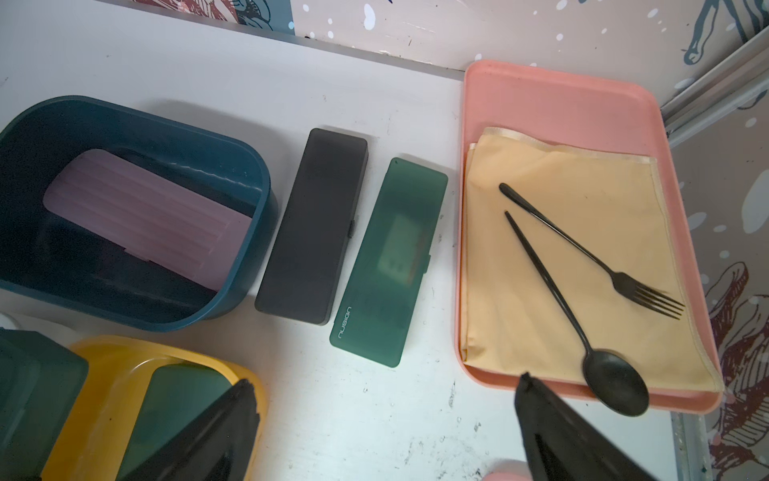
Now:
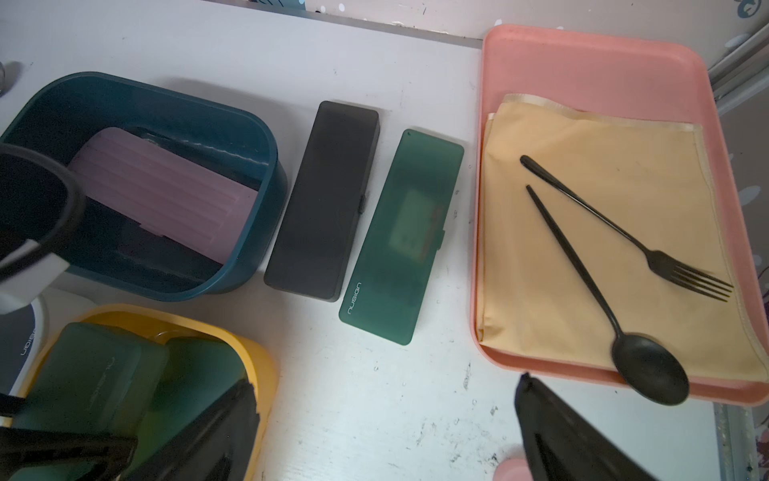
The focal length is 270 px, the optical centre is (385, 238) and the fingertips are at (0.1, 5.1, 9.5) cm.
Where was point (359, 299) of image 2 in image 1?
[349, 323]
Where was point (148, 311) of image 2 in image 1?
[136, 342]
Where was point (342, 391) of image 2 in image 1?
[332, 414]
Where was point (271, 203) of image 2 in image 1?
[263, 228]
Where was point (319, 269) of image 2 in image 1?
[310, 293]
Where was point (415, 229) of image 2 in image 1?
[402, 253]
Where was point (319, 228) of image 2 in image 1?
[310, 253]
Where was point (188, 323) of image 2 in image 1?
[174, 352]
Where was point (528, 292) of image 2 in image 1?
[507, 313]
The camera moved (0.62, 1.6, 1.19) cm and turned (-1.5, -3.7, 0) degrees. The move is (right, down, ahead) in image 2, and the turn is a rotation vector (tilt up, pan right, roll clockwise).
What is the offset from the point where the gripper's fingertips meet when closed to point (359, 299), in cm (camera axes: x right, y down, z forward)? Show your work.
Same point in image 1: (349, 323)
Lens distortion: small, but non-square pixels can throw off triangulation
Depth by eye: about 24.2 cm
Right of the camera: about -2.3 cm
Down from the camera: about 5.1 cm
From the fingertips = (right, down, depth) - fingertips = (-2.3, 5.1, 24.2) - (0.1, 5.1, 9.5) = (-2.4, 0.0, 14.7) cm
Between the fingers? no
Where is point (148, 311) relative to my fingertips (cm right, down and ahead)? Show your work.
Same point in image 1: (136, 342)
Lens distortion: small
With the camera's turn undone = (136, 342) rotated by (1.5, 3.7, 0) degrees = (169, 329)
Disparity in x = 169 - 148 = 21 px
Pixels from centre = 169 - 385 = -216 px
Depth = (focal length * move right - pixels from centre * move ahead) / disparity = (270 * 0.62 - (-216) * 1.19) / 21 = (167.4 - (-257.04)) / 21 = 424.44 / 21 = 20.2 cm
Right of the camera: about -17.8 cm
Down from the camera: about 5.1 cm
From the fingertips = (right, down, depth) - fingertips = (-17.8, 5.1, 20.2) - (0.1, 5.1, 9.5) = (-17.9, 0.0, 10.7) cm
Between the fingers? no
